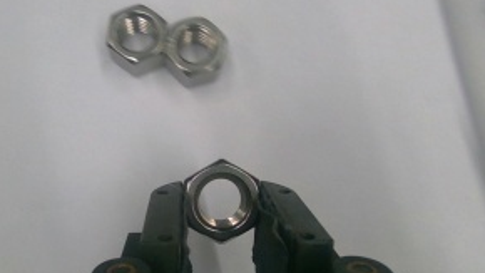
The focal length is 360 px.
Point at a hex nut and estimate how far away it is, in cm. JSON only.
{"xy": [194, 32], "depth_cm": 13.6}
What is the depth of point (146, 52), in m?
0.132
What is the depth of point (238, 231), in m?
0.099
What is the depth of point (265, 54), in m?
0.143
